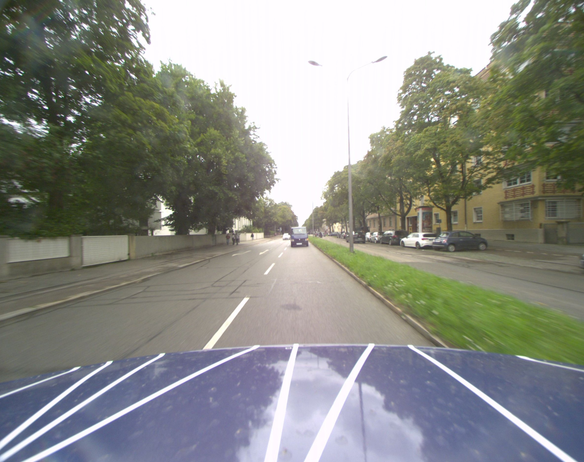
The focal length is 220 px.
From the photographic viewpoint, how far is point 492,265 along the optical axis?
10514 millimetres

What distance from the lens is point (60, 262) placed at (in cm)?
980

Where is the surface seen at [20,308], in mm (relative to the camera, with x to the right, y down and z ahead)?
(-6906, 1978, 5825)

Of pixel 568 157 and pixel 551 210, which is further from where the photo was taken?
pixel 551 210

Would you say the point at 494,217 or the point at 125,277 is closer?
the point at 125,277

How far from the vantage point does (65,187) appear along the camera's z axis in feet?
31.7

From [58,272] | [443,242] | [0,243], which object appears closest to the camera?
[0,243]

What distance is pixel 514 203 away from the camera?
1982 cm

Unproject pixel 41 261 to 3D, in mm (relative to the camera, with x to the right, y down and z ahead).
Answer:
(-10069, 1237, 9221)

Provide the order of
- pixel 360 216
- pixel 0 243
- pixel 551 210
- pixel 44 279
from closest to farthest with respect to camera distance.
pixel 0 243
pixel 44 279
pixel 551 210
pixel 360 216

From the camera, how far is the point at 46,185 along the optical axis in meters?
7.98

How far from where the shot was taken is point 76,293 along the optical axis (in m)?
7.27

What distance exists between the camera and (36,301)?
6426 mm

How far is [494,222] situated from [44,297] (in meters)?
31.9

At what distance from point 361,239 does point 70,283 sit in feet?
81.7

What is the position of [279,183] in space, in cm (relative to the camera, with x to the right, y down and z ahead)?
(-121, -485, 2268)

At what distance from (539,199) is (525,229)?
2.77m

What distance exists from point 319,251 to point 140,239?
12.6m

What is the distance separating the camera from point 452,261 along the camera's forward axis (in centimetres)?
1183

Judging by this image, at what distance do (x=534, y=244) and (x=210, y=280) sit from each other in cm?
2498

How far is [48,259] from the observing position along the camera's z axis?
9449 mm

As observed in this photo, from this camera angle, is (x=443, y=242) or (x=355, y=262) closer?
(x=355, y=262)

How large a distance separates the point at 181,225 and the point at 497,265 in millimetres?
22431
